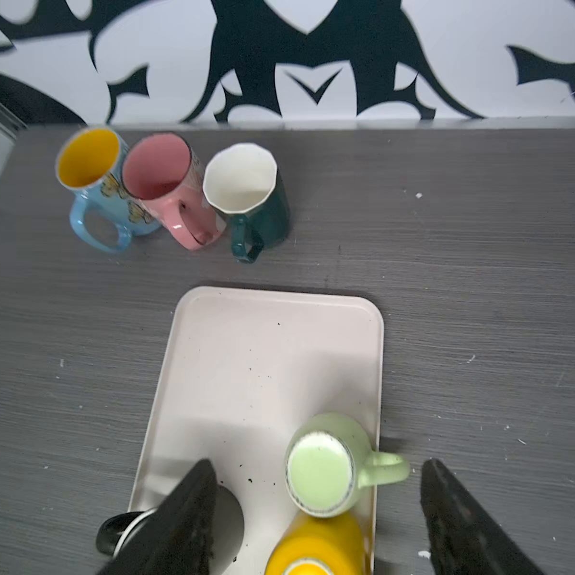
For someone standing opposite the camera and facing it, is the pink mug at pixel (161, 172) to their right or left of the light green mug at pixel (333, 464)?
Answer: Right
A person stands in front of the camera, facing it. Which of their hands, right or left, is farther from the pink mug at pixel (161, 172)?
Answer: Left
